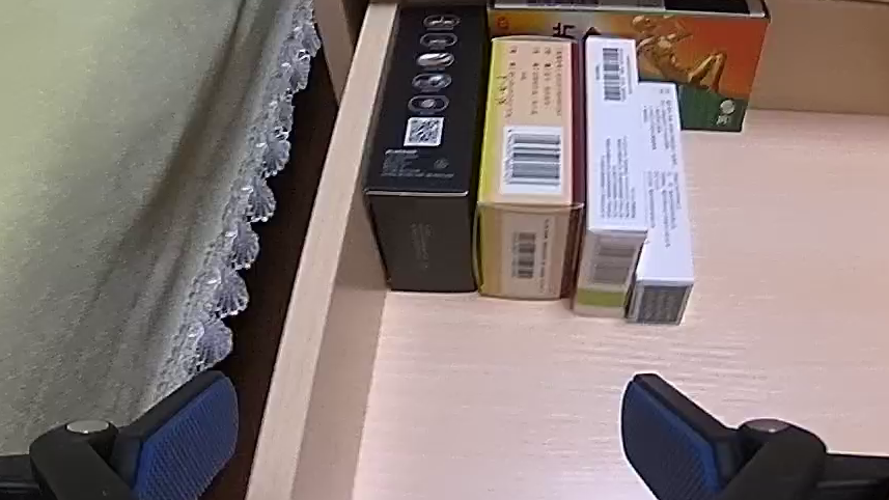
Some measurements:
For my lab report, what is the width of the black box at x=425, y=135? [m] 0.048 metres.
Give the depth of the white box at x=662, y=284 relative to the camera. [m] 0.332 metres.
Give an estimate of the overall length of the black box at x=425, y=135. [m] 0.145 metres.
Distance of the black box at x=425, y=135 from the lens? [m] 0.342 metres.
